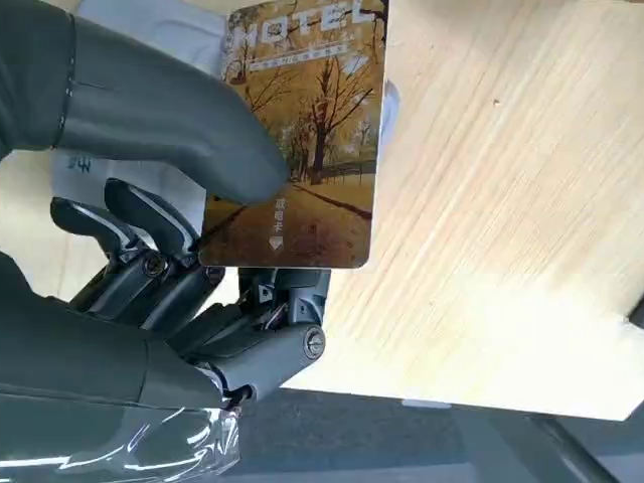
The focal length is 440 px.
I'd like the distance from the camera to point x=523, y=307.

I'd estimate 14.1 in.

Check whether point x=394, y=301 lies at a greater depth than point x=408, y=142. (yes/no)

yes

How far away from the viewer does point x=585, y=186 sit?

The depth is 12.3 in.

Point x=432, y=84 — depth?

It's roughly 9.1 in from the lens.

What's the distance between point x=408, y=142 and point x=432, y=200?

About 1.8 in.

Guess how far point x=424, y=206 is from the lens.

The depth is 10.7 in.

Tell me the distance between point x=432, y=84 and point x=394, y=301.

About 5.6 in apart.

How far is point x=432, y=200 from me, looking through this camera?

Its depth is about 10.7 in.

